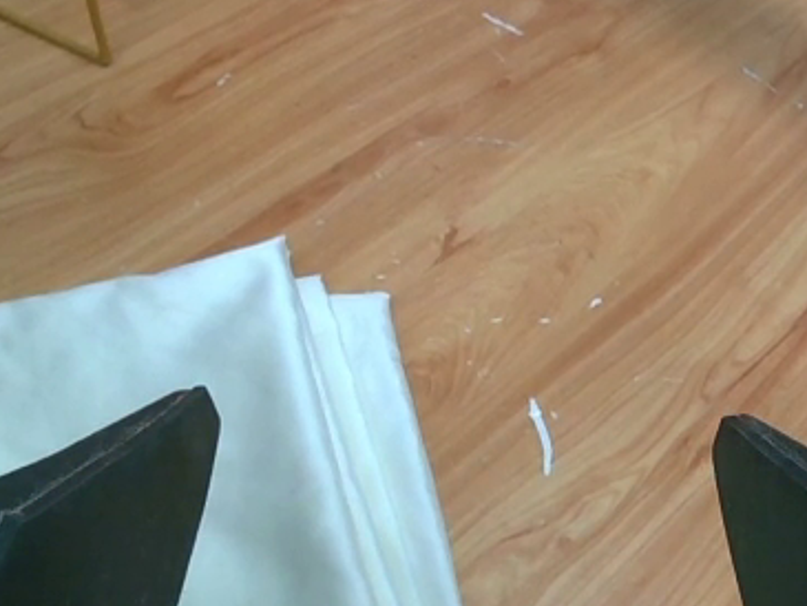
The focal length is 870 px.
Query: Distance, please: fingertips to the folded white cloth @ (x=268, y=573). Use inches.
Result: 6.8 in
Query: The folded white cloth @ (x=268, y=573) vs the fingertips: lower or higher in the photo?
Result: lower
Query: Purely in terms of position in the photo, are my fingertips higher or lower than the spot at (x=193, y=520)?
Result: higher
